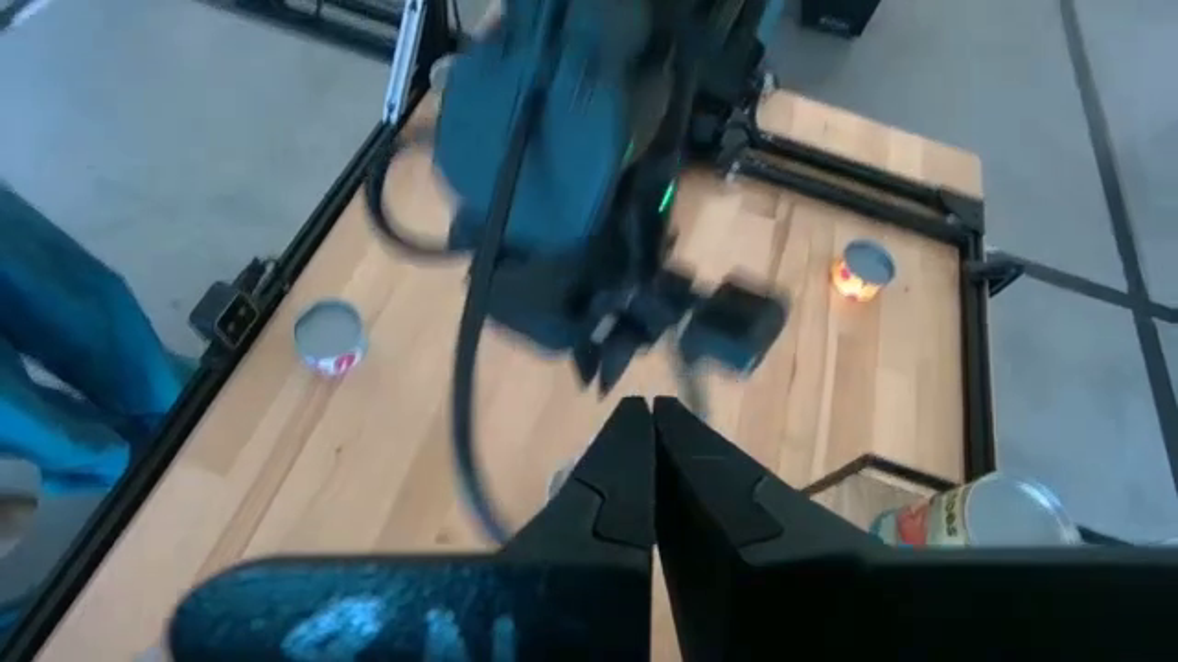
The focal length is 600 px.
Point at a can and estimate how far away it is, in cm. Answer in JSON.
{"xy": [1000, 512], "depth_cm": 33.2}
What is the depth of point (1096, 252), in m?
2.100
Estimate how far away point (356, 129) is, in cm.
180.9
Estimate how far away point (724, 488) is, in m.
0.071
